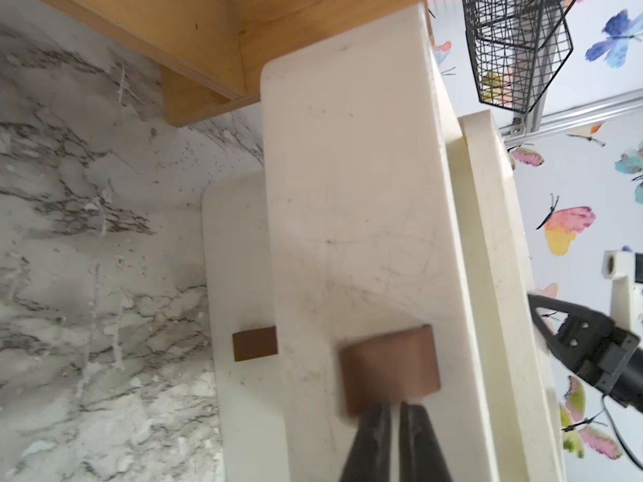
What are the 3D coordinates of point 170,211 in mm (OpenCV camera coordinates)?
(-114, -23, 304)

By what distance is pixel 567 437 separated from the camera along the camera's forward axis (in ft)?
1.915

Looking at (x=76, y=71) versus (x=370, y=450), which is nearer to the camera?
(x=370, y=450)

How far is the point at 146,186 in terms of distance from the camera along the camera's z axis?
28.9cm

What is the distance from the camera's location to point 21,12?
0.232 metres

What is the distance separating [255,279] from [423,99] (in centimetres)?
21.9

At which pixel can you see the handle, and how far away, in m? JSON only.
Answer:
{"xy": [390, 370], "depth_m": 0.094}

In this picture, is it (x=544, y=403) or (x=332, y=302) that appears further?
(x=544, y=403)

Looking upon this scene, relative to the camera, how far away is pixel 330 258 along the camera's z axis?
12.4 cm

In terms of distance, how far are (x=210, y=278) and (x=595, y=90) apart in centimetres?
80.3

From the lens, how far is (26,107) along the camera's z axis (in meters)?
0.228

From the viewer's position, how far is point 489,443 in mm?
100

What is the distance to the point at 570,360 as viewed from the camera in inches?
12.64

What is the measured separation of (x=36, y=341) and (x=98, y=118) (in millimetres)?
133

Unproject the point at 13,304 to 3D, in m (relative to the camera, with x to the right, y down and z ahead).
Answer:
(-0.148, 0.028, 0.211)

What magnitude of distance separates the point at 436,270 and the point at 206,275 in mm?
254

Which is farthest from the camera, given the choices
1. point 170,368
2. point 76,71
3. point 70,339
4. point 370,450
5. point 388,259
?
point 170,368

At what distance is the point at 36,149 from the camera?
0.751 ft
